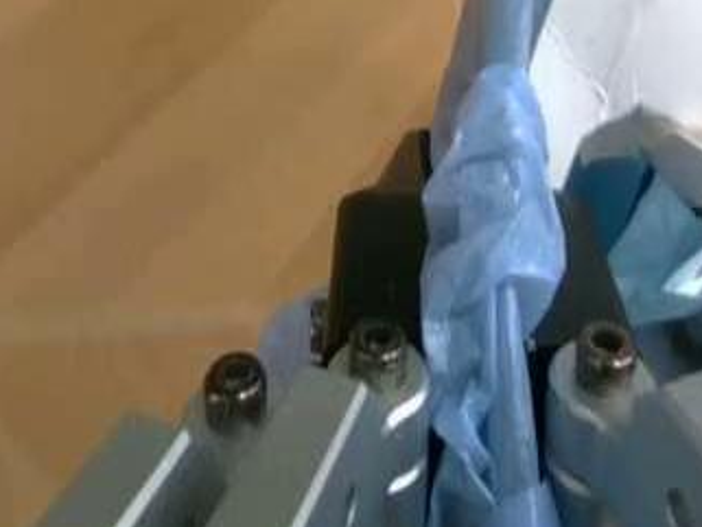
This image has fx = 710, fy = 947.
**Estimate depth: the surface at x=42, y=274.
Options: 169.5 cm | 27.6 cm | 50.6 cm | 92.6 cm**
50.6 cm

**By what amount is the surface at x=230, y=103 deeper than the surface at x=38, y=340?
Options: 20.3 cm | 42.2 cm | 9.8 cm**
9.8 cm

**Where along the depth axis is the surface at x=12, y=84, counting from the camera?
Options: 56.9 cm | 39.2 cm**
56.9 cm

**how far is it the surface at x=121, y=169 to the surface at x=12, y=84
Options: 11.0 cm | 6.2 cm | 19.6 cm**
11.0 cm

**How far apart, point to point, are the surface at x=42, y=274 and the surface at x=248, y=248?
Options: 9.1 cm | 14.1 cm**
14.1 cm

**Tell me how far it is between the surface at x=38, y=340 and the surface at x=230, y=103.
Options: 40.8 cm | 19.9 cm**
19.9 cm

